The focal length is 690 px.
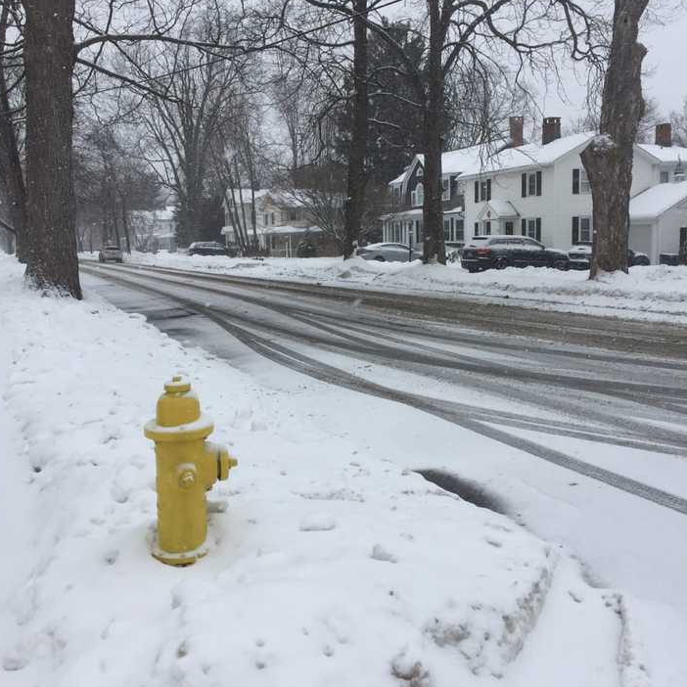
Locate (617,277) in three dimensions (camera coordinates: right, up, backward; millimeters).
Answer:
(6128, 1481, -15456)

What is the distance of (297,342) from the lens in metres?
9.73

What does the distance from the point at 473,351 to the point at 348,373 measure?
183 centimetres

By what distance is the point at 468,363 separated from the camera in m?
7.88

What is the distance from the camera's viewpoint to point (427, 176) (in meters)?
21.9

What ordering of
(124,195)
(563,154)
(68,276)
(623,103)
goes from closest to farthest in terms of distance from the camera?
(68,276)
(623,103)
(563,154)
(124,195)

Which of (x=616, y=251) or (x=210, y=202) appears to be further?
(x=210, y=202)

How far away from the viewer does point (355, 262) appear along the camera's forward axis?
78.0 feet

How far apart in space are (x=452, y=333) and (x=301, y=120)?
55.3 feet

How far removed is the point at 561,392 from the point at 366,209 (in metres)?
34.3

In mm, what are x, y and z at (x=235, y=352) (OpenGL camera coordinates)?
(-1413, -121, -9006)

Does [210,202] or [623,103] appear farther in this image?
[210,202]

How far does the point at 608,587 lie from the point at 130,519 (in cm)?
227

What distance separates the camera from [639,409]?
5811 mm

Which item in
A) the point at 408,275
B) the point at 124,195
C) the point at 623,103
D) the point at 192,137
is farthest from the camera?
the point at 124,195

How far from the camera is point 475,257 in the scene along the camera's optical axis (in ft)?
99.8

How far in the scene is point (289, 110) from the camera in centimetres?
2163

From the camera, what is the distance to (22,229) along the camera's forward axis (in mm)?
24989

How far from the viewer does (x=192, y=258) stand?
42.4 m

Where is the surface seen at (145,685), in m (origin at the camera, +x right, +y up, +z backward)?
(-0.62, -1.06, -2.14)

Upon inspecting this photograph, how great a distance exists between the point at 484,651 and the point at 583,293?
1340cm

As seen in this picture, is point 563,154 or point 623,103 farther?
point 563,154

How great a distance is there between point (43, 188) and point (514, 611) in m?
10.9
